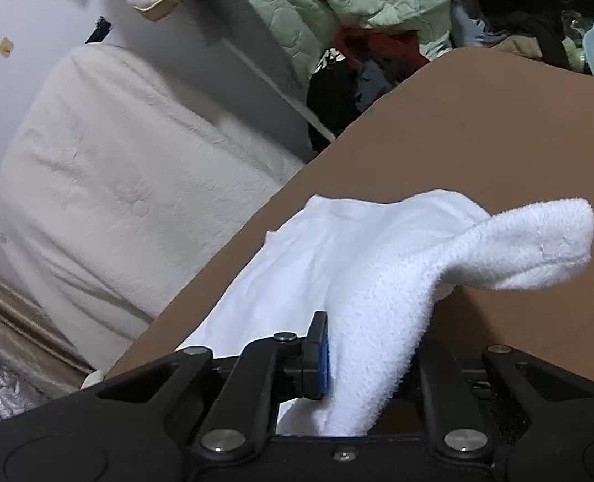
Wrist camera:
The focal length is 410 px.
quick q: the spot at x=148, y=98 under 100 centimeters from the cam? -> Yes
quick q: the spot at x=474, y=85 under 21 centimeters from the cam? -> No
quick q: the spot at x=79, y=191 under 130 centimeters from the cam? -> Yes
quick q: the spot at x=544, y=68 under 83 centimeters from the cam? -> Yes
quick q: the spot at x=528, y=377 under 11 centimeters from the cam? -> Yes
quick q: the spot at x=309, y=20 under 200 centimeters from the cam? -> Yes
